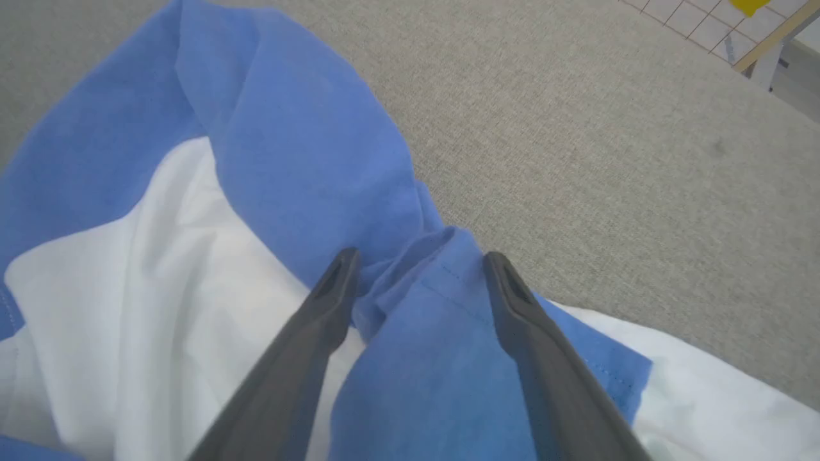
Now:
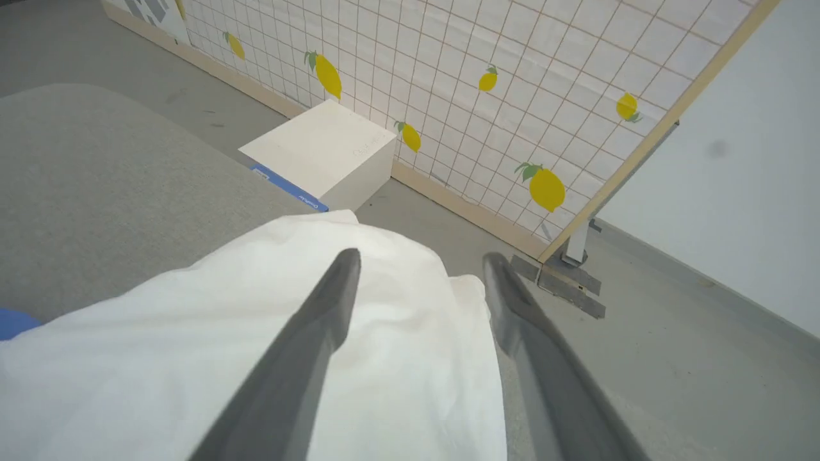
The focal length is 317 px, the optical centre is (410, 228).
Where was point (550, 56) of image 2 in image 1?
out of view
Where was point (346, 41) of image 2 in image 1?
out of view
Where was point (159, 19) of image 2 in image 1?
out of view
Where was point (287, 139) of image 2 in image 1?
out of view
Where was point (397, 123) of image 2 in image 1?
out of view
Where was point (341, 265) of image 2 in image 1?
on the gripper
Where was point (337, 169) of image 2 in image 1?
out of view
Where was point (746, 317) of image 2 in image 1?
out of view
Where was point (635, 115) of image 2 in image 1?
out of view
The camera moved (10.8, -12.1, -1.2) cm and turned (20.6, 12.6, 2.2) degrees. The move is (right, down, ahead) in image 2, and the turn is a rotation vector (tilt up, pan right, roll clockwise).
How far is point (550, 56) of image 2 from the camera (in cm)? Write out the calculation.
Match in image 1: out of view, so can't triangulate
Depth by eye ~ 51.4 cm
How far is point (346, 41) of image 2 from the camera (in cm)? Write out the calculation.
Match in image 1: out of view, so can't triangulate
Depth by eye ~ 68.5 cm
